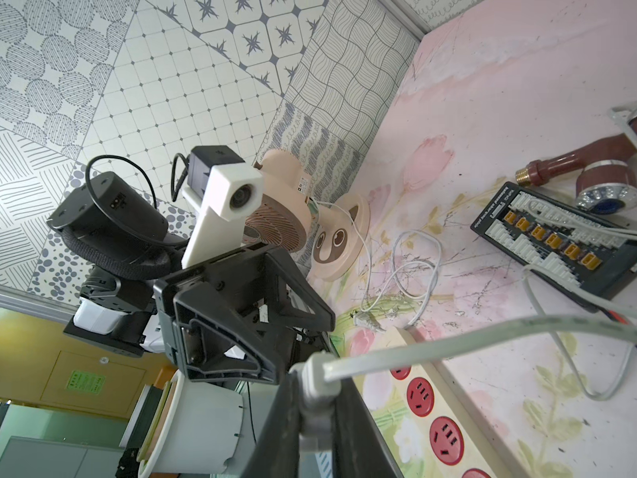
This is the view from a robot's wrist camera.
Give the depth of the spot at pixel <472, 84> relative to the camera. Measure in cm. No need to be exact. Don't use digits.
Forty-seven centimetres.
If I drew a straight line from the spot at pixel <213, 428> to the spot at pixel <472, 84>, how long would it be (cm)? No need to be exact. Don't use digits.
Ninety-three centimetres.
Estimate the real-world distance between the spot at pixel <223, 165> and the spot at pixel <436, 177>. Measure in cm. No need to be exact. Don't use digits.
Forty centimetres.
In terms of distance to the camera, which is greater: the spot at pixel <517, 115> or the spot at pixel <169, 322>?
The spot at pixel <517, 115>.
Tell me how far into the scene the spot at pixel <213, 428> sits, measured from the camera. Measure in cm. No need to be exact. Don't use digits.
Seventy centimetres.
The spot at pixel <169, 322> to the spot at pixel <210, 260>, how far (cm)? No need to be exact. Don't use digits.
Five centimetres.
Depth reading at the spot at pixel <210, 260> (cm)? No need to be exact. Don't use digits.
Twenty-one centimetres.
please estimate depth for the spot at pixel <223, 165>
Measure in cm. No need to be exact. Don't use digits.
Seventeen centimetres.
